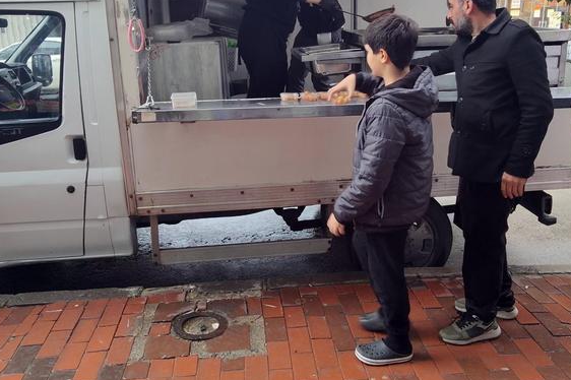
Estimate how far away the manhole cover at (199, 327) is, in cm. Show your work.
Endpoints: (171, 329), (228, 320)
Real size ≈ 34.4 cm
Size in pixels = sqrt((228 - 171)^2 + (329 - 320)^2) = 58 px
Focal length ≈ 560 px
Depth = focal length * real size / size in pixels = 560 * 34.4 / 58 = 332.1 cm
